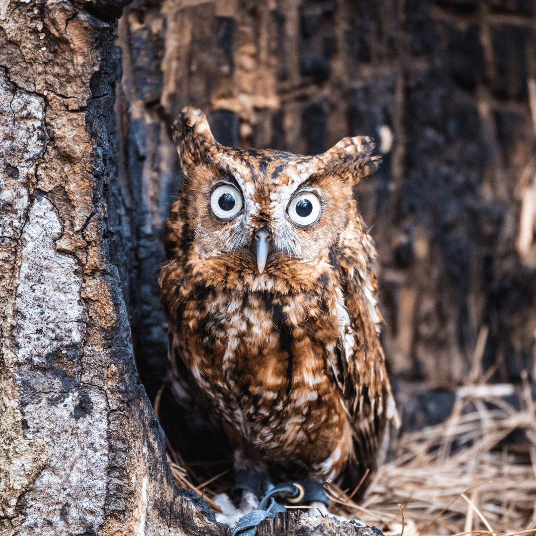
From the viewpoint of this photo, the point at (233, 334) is 37.0 cm away.
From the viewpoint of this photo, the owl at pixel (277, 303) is 36.9 cm away.
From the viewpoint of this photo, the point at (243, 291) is 37.0 cm away.
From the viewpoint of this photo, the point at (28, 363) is 32.5 cm away.
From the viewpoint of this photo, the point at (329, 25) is 50.6 cm away.
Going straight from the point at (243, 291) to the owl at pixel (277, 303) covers 1.7 cm.
